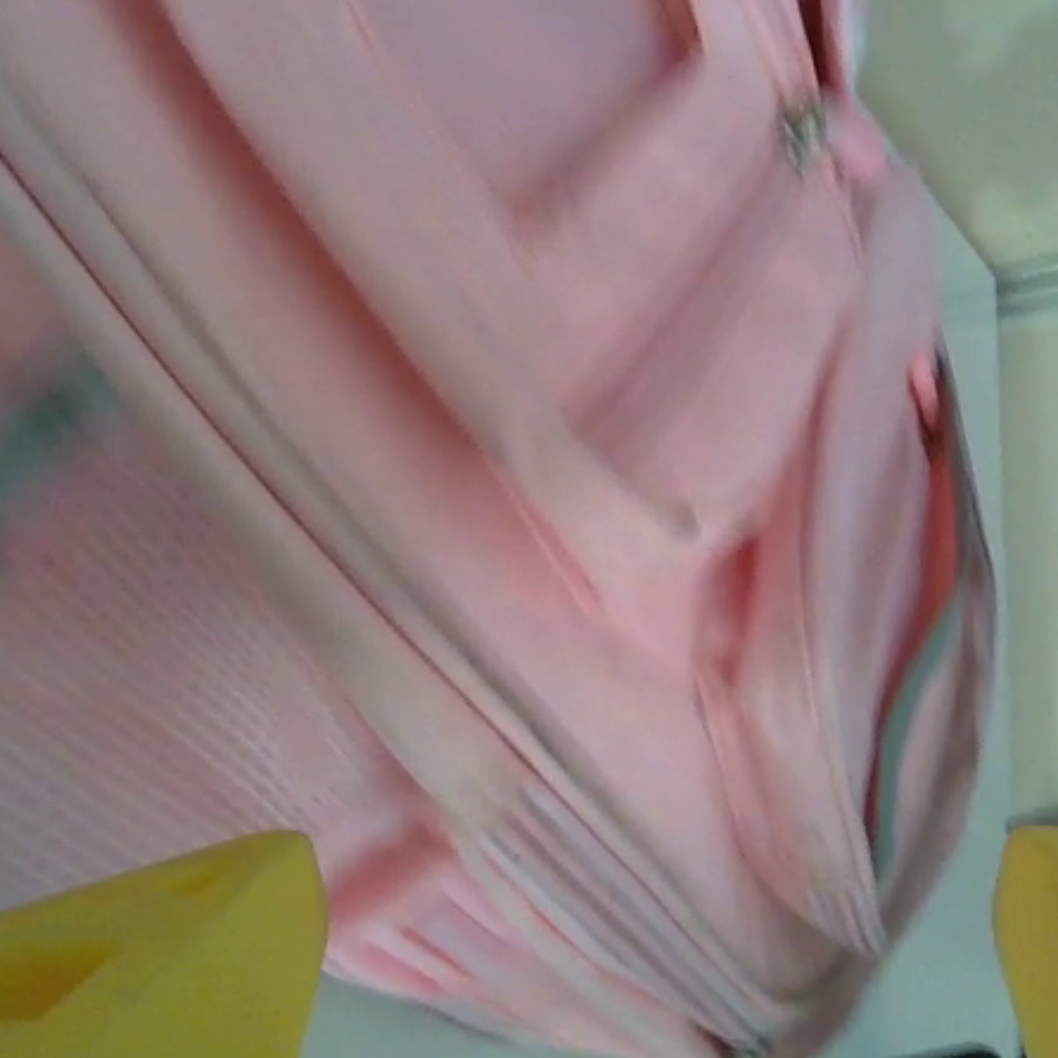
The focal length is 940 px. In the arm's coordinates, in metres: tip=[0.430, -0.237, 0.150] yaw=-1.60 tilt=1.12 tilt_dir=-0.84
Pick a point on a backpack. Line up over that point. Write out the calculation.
Backpack: pixel (513, 542)
Spot straight below the gripper: (210, 821)
Error right in the image: about 0.021 m
Error up in the image: about 0.042 m
Image right, in the arm's axes = (cos(yaw), sin(yaw)) = (cos(-1.60), sin(-1.60)) = (-0.029, -1.000)
Image up, in the arm's axes = (-sin(yaw), cos(yaw)) = (1.000, -0.029)
Move = error right * image right + error up * image up = 0.021 * (-0.029, -1.000) + 0.042 * (1.000, -0.029) = (0.041, -0.022) m
New position = tip + move = (0.430, -0.237) + (0.041, -0.022) = (0.471, -0.259) m
Distance to move = sqrt(0.041^2 + (-0.022)^2) = 0.047 m
Lined up before moving (within 0.02 m)? 0.047 >= 0.02, so no
